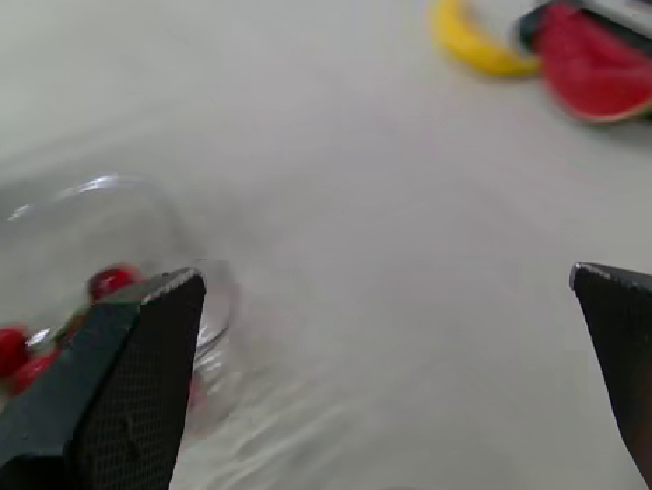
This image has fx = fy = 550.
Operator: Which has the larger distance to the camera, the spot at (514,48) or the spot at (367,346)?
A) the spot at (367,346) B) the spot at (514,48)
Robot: B)
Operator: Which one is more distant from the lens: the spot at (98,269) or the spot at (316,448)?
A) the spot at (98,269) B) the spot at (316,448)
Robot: A)
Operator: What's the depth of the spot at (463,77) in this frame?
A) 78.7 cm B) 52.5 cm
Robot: B)
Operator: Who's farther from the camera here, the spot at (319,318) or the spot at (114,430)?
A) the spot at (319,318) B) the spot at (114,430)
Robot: A)
